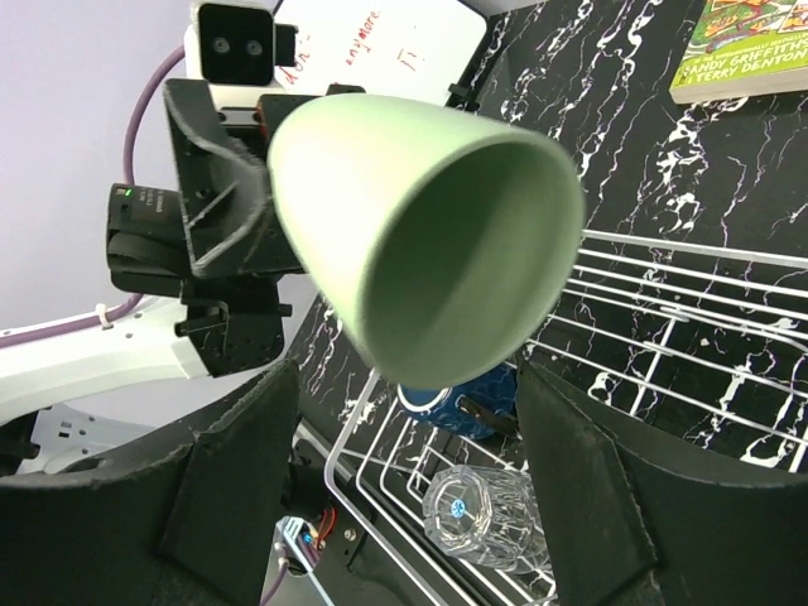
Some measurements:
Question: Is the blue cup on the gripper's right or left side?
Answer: Right, no doubt.

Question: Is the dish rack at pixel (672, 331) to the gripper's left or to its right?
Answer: From what I can see, right.

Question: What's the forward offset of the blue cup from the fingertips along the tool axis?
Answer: 130 millimeters or so.

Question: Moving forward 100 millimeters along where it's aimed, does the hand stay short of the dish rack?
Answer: yes

